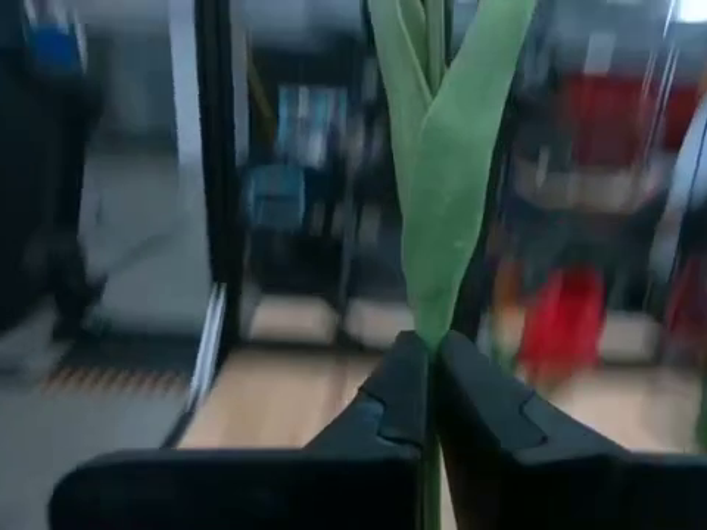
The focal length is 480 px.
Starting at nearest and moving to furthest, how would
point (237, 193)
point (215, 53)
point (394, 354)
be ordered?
1. point (394, 354)
2. point (215, 53)
3. point (237, 193)

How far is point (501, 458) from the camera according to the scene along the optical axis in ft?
0.19

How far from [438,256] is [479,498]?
0.153 ft

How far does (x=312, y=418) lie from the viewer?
1.987 ft

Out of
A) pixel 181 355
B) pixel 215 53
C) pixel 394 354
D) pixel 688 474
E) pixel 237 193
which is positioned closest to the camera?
pixel 688 474

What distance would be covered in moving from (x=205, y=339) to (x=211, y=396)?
79 mm

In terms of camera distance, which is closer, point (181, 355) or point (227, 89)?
point (227, 89)

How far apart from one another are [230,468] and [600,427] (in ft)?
2.24

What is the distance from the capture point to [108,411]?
68.5 centimetres

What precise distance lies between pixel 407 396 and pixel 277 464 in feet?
0.13

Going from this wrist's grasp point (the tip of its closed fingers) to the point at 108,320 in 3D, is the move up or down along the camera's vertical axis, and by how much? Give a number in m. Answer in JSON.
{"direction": "down", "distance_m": 0.070}

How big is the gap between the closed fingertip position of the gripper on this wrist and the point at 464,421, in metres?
0.04

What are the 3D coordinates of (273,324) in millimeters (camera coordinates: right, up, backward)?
(-134, -101, -815)

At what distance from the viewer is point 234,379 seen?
68.2 centimetres

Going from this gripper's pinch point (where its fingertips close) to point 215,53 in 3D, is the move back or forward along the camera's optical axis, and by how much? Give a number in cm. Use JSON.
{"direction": "forward", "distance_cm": 48.8}

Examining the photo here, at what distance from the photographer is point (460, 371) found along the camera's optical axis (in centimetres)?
8.1

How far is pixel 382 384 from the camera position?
0.08m

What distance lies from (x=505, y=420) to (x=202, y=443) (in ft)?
1.84

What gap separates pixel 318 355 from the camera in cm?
73.9

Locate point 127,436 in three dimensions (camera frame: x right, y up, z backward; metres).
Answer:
(-0.292, -0.223, -0.632)

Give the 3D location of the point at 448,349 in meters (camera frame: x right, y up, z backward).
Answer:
(0.019, -0.017, -0.092)

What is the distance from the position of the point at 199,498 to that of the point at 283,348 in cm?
73.2

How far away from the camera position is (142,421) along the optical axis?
2.120 ft

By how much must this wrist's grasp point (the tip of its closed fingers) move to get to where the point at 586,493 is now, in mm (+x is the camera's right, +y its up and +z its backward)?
(2, -1, 69)

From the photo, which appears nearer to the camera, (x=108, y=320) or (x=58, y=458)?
(x=58, y=458)

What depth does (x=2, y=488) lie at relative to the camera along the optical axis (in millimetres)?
565

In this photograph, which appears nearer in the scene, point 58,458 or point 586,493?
point 586,493
